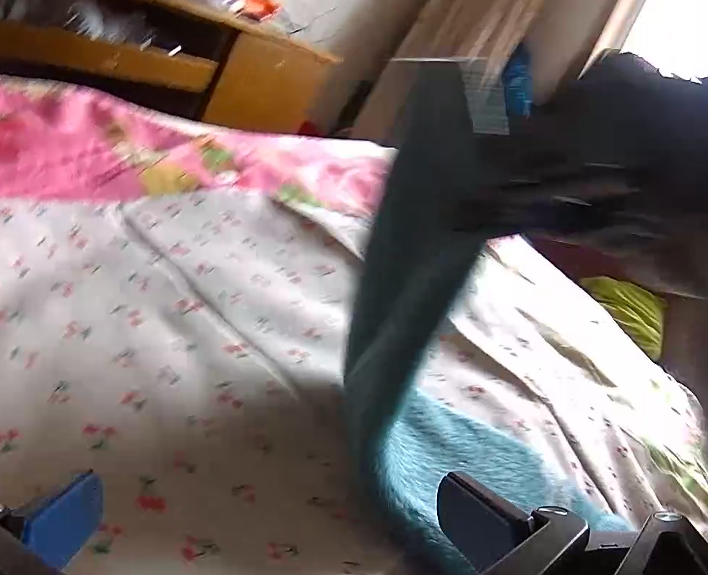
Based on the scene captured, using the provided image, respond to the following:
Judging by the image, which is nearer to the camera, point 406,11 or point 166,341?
point 166,341

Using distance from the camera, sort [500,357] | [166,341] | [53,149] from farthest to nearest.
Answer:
[500,357]
[53,149]
[166,341]

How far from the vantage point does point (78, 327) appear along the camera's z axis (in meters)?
0.25

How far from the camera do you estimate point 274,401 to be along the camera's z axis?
273mm

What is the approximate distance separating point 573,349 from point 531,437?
293 mm

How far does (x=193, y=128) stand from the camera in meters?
0.57

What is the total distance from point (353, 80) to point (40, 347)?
2271 millimetres

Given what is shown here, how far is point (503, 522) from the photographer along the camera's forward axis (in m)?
0.11

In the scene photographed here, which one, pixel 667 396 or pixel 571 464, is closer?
pixel 571 464

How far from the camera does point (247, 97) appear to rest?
1242mm

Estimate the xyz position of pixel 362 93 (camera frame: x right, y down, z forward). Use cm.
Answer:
(5.7, -87.0, 231.7)

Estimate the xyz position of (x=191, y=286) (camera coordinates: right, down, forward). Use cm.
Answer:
(-10.1, -0.2, 32.7)

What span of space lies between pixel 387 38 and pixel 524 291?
1.92 meters

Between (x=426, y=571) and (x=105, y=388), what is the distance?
0.545 feet

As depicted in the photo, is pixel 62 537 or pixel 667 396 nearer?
pixel 62 537

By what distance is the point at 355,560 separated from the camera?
207mm

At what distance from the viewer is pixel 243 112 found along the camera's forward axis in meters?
1.26

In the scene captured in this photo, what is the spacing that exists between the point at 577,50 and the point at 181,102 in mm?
1800

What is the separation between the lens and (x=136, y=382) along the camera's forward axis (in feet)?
0.77

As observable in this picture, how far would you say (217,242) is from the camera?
0.40 meters

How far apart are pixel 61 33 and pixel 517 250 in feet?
3.21

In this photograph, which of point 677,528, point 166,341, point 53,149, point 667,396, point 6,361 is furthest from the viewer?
point 667,396

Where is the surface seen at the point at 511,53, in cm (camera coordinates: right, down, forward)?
(71.3, -102.9, 213.9)
